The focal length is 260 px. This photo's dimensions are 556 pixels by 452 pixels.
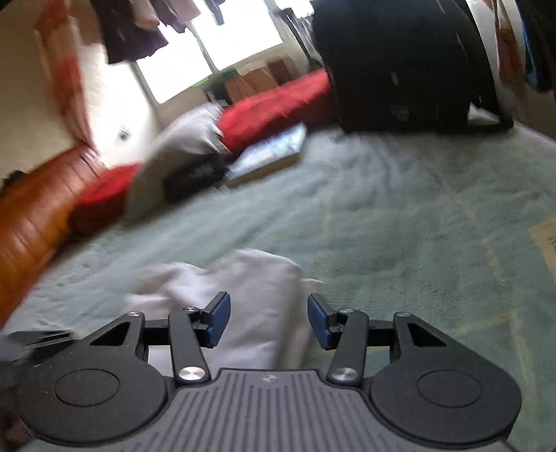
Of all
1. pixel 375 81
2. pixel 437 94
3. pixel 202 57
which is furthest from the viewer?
pixel 202 57

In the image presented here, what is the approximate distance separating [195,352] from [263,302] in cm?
11.9

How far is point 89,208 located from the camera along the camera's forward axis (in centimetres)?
100.5

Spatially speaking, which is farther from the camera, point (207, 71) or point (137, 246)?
point (207, 71)

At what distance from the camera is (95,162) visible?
59.66 inches

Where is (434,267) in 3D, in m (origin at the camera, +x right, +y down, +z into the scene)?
(0.133, 0.023, 0.177)

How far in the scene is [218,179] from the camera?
661 millimetres

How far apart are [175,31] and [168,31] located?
138 mm

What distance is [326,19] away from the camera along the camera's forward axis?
1.388 feet

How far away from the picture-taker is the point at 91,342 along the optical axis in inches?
2.40

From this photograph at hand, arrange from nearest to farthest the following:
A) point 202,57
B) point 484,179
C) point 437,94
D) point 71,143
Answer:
1. point 484,179
2. point 437,94
3. point 71,143
4. point 202,57

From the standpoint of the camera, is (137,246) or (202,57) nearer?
(137,246)

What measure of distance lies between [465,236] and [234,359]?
0.22 metres

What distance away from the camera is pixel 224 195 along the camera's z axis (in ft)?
1.81

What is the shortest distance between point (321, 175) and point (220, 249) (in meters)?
0.20

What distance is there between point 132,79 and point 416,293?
120.81 inches

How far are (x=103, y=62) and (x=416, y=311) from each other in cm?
292.7

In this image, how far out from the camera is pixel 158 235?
0.54 meters

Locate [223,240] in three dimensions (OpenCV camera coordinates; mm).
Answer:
(-64, 2, 362)

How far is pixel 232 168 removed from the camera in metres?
0.69

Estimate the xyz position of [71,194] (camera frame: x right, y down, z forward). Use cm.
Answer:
(-126.2, -28.3, 128.6)

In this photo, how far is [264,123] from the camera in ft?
2.47

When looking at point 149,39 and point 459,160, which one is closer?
point 459,160
